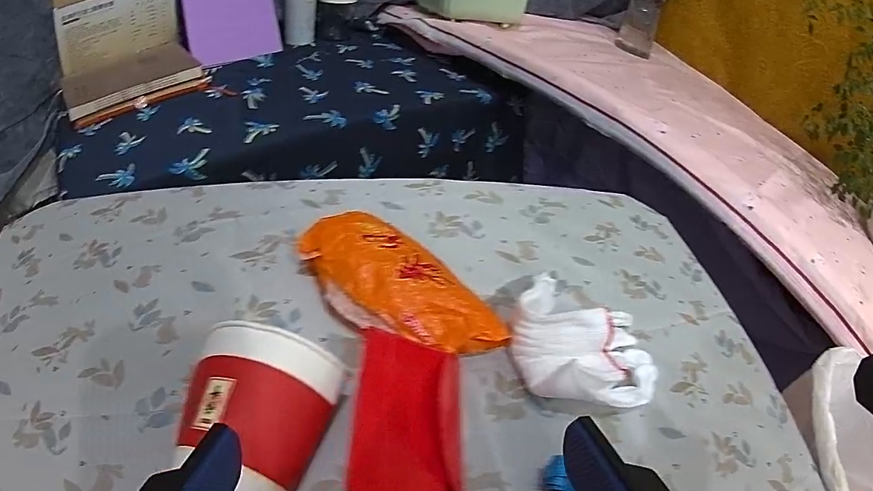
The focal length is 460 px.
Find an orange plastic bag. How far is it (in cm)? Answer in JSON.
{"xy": [379, 278], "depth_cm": 26.8}
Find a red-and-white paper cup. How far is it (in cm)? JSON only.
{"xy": [263, 382], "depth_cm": 20.0}
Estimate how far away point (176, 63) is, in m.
0.555
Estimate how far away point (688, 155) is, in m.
0.456
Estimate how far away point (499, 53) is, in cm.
63.4
